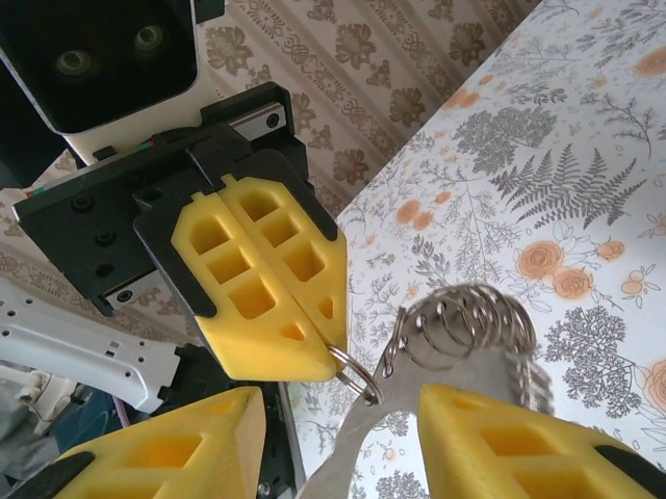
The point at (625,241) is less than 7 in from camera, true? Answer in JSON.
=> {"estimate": false}
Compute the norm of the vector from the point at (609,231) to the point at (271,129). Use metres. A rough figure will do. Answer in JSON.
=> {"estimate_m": 0.31}
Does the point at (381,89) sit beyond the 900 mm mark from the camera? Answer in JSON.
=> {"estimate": false}
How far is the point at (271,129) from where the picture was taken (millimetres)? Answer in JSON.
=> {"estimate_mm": 164}
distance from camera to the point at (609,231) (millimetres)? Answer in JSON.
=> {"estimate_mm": 338}
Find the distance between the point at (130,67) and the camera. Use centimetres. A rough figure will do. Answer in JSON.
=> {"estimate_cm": 10}
